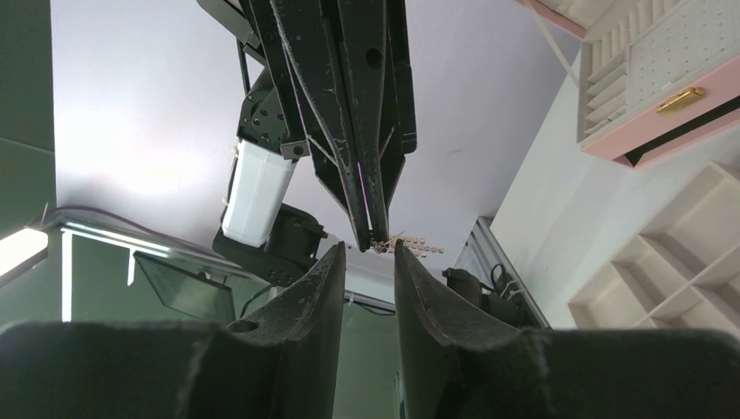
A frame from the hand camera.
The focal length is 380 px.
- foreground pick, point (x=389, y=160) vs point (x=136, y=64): point (x=389, y=160)
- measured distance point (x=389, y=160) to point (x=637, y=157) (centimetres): 39.0
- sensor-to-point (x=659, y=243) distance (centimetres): 38.4
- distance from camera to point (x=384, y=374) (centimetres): 110.5
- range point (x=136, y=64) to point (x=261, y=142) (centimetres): 53.7
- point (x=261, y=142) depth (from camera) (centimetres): 36.2
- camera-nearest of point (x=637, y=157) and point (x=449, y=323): point (x=449, y=323)
